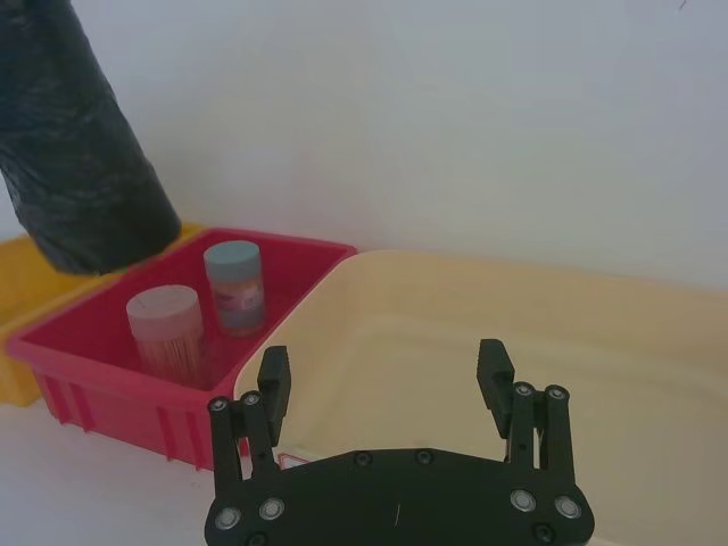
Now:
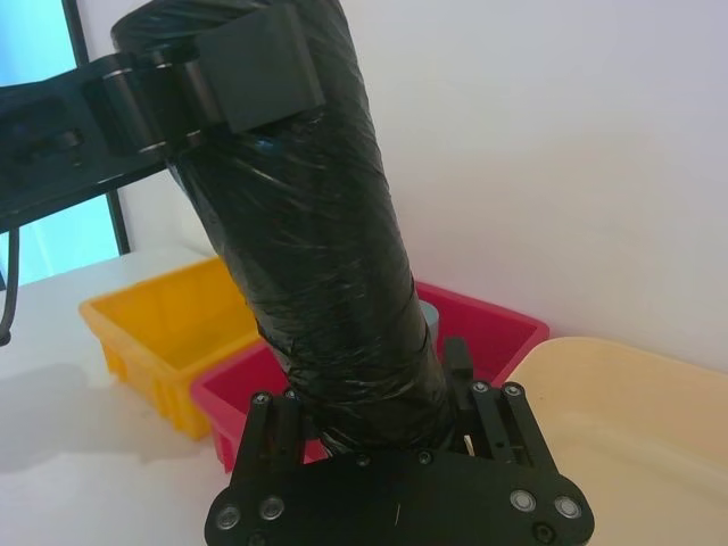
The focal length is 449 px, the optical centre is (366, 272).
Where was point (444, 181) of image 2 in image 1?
[248, 132]
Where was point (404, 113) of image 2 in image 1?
[201, 70]
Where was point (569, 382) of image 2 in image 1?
[372, 288]
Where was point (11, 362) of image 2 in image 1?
out of view
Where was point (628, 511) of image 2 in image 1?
[419, 371]
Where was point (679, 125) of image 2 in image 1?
[413, 67]
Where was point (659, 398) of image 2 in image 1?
[436, 286]
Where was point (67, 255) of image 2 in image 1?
out of view
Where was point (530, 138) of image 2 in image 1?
[312, 86]
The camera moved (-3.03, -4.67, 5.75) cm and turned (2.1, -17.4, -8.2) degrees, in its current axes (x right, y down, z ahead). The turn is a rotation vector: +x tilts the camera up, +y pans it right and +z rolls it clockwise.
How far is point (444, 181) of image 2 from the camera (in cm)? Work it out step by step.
Match in image 1: (248, 132)
Lens distortion: small
Without the rotation = (248, 132) rotated by (-2.1, 17.4, 8.2) degrees = (406, 148)
Shift in x = 406 - 444 = -38 px
Pixels from centre = 406 - 366 = 40 px
Depth = (focal length · move right - pixels from centre · move ahead) / shift = (449 · (-3.03) - 40 · 5.75) / (-38) = (-1360.47 - 230) / (-38) = -1590.47 / (-38) = 41.9 cm
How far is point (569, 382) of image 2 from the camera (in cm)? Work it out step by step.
Match in image 1: (372, 288)
Lens distortion: small
Without the rotation = (372, 288) rotated by (-2.1, 17.4, 8.2) degrees = (509, 317)
Shift in y = 317 - 382 = -65 px
Pixels from centre = 317 - 272 = 45 px
Depth = (focal length · move down - pixels from centre · move ahead) / shift = (449 · (-4.67) - 45 · 5.75) / (-65) = (-2096.83 - 258.75) / (-65) = -2355.58 / (-65) = 36.2 cm
